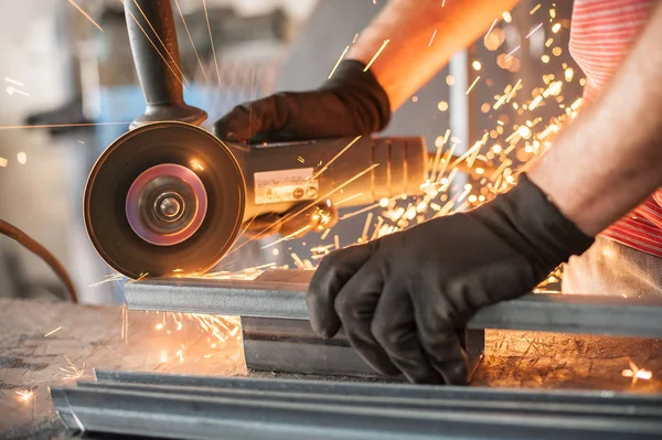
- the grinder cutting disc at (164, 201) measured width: 12.5cm
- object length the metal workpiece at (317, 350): 16.3cm
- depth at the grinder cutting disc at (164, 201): 74.7cm
